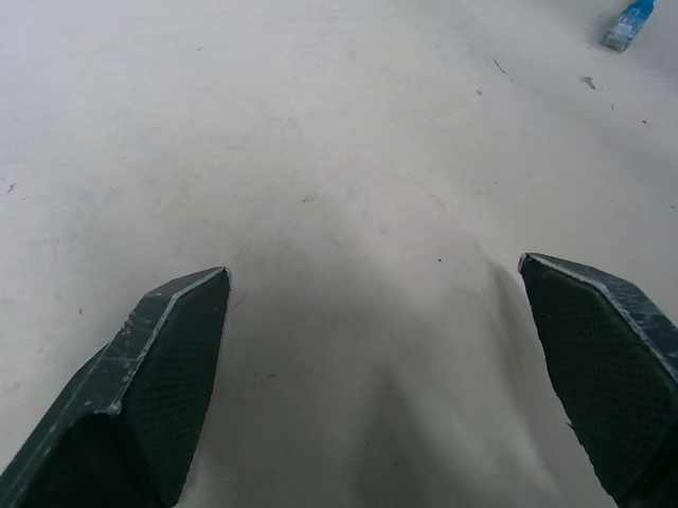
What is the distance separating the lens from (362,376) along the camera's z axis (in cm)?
9.5

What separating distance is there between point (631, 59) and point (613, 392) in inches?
7.02

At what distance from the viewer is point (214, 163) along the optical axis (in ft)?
0.41

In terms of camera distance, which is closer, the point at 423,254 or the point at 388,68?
the point at 423,254

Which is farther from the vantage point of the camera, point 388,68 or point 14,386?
point 388,68

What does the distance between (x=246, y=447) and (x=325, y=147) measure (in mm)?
90

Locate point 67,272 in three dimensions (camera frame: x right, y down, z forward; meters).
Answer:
(-0.068, 0.004, 0.103)

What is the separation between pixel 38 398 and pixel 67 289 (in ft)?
0.09

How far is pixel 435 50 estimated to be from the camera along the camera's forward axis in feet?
0.55

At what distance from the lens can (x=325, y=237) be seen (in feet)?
0.38

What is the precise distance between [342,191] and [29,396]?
0.297ft

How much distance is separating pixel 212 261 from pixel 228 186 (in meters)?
0.03

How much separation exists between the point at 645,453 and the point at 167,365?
74 mm

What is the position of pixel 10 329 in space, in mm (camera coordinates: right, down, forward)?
(-75, 17, 94)

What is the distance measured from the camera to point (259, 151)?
0.427 feet

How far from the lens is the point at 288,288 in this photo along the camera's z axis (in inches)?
4.19

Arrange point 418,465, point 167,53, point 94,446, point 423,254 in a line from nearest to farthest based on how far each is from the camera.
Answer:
point 94,446 < point 418,465 < point 423,254 < point 167,53

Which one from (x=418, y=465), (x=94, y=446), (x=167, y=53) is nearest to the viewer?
(x=94, y=446)

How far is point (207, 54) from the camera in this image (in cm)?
15.2

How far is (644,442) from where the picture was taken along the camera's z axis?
0.06 metres

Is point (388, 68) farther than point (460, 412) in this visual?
Yes

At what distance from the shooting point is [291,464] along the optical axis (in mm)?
84

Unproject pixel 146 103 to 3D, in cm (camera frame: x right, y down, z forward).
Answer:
(-6.3, -5.0, 13.7)
